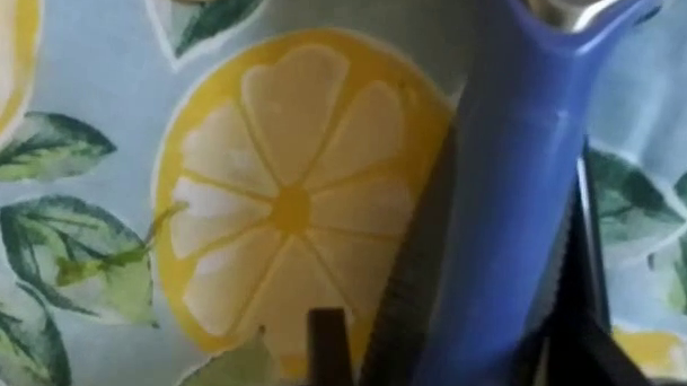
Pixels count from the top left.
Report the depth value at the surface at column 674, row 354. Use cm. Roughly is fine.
19 cm

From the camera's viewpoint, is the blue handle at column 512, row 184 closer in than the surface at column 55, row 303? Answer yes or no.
yes

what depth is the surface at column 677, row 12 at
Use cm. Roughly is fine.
19 cm

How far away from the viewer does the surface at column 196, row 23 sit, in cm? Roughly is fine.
19 cm

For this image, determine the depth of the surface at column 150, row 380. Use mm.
189 mm

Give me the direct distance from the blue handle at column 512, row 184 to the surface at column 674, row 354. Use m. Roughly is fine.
0.07 m

